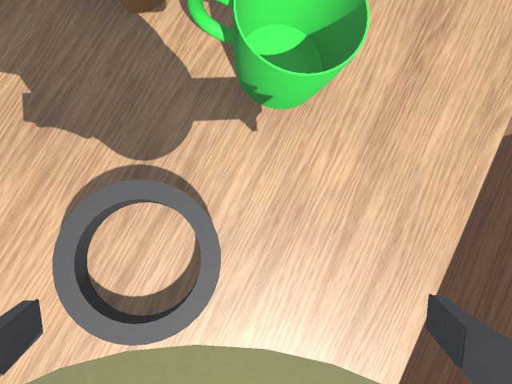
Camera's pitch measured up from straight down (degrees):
9
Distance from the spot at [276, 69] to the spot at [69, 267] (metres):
0.169
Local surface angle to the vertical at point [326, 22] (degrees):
6
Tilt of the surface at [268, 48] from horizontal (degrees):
0
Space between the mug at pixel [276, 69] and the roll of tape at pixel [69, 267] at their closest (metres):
0.083
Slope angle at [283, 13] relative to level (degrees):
84
